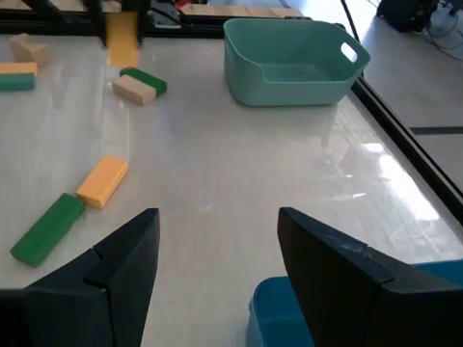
Question: Is the green block seen at (x=35, y=246) too wide to fit between gripper fingers opened all the way to 1 centimeter? (yes/no)
Answer: Yes

Question: Along the camera's axes, how far is it from the green block seen at (x=35, y=246) to the orange block seen at (x=98, y=186) in each of left/right, up/down and forward/back? Measure in centimetres. Round it.
Answer: 4 right, 5 up, 5 forward

Question: The green block seen at (x=35, y=246) stays put; if you carried the pale tan wooden block seen at (x=131, y=88) there, would you move it right or left across the image?
Answer: left

Question: With respect to the orange block seen at (x=98, y=186), does the pale tan wooden block seen at (x=131, y=88) appear down or up in the frame?
Answer: up

